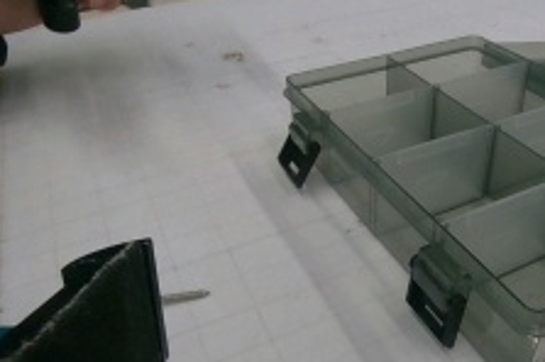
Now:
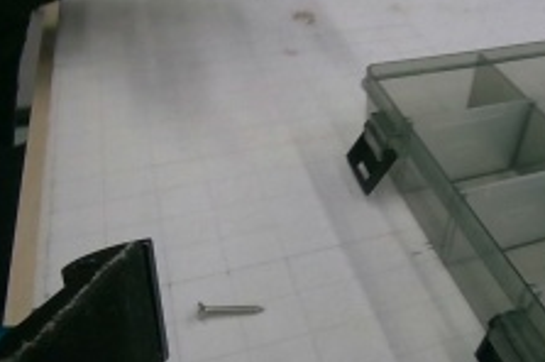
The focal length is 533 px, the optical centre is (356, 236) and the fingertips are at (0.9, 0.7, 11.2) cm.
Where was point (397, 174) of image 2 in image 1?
[324, 168]
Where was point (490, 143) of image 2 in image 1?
[405, 128]
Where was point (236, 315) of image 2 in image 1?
[184, 300]
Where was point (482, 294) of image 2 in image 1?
[406, 247]
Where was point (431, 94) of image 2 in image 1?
[348, 94]
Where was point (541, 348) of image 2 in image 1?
[453, 269]
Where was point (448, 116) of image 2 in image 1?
[363, 108]
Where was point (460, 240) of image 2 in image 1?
[382, 205]
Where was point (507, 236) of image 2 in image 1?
[430, 202]
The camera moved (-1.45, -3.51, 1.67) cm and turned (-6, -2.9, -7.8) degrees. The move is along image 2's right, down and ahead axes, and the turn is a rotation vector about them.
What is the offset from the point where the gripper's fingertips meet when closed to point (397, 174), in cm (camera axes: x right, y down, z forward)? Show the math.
Match in image 1: (324, 168)
Lens distortion: small
Corrected for the turn = (324, 168) rotated by (6, 2.9, 7.8) degrees = (364, 109)
Shift in y = 109 − 174 = -65 px
Pixels from centre = 109 − 236 = -127 px
Depth = (focal length × move down − pixels from centre × move ahead) / shift = (533 × (-3.51) − (-127) × 1.67) / (-65) = (-1870.83 − (-212.09)) / (-65) = -1658.74 / (-65) = 25.5 cm
Right of the camera = (x − centre x) × depth / focal length = (397 − 356) × 25.5 / 533 = 2.0 cm
Down from the camera = (y − centre y) × depth / focal length = (174 − 236) × 25.5 / 533 = -3.0 cm
Offset = (right, down, depth) − fingertips = (2.0, -3.0, 25.5) − (0.9, 0.7, 11.2) = (1.1, -3.7, 14.3) cm
Would the fingertips close on that exact spot? no
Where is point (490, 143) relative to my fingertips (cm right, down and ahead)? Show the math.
Match in image 1: (405, 128)
Lens distortion: small
Corrected for the turn = (405, 128) rotated by (6, 2.9, 7.8) degrees = (453, 78)
Shift in y = 78 − 143 = -65 px
Pixels from centre = 78 − 236 = -158 px
Depth = (focal length × move down − pixels from centre × move ahead) / shift = (533 × (-3.51) − (-158) × 1.67) / (-65) = (-1870.83 − (-263.86)) / (-65) = -1606.97 / (-65) = 24.7 cm
Right of the camera = (x − centre x) × depth / focal length = (490 − 356) × 24.7 / 533 = 6.2 cm
Down from the camera = (y − centre y) × depth / focal length = (143 − 236) × 24.7 / 533 = -4.3 cm
Offset = (right, down, depth) − fingertips = (6.2, -4.3, 24.7) − (0.9, 0.7, 11.2) = (5.3, -5.0, 13.5) cm
Would the fingertips close on that exact spot? no
